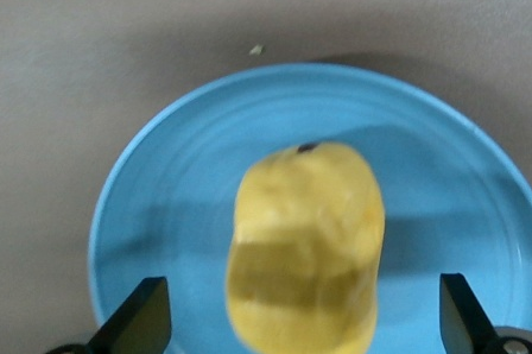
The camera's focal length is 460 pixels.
Q1. what's the forward distance to the plate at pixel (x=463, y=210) from the fingertips along the tool axis
A1. Close to 3.1 centimeters.

Q2. You're looking through the wrist camera. How would you move to aim straight at the yellow potato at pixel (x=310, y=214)?
A2. It needs 0.2 centimeters to the right and 2.6 centimeters up.

Q3. aim check on the plate, tolerance 5 centimeters
(Y/N)
A3. N

Q4. Depth to the yellow potato, please.
A4. It's about 16.3 centimeters away.

